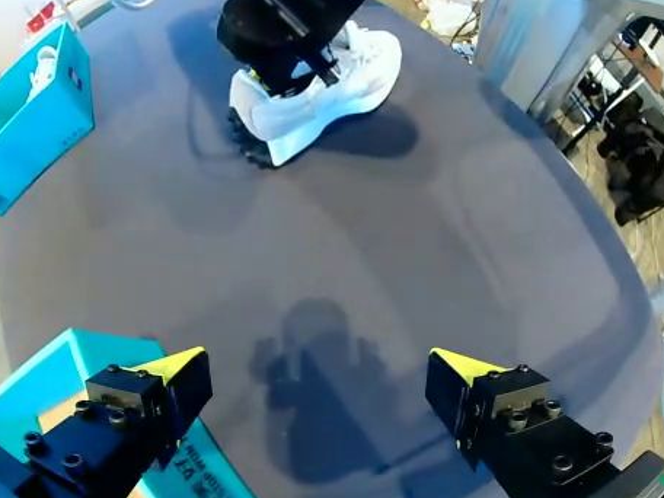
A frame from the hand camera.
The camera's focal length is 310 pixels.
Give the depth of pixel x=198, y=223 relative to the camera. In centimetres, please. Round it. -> approx. 35 cm
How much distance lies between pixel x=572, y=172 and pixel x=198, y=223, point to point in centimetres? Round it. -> approx. 57 cm
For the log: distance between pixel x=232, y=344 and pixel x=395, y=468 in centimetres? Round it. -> approx. 22 cm
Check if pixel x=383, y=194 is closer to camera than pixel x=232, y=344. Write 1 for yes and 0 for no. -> 0
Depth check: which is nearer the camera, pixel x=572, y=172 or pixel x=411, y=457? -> pixel x=411, y=457
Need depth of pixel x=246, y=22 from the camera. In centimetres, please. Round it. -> approx. 18 cm
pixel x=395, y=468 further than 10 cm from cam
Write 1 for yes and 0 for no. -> 1
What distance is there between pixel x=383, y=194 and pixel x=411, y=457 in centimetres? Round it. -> approx. 30 cm
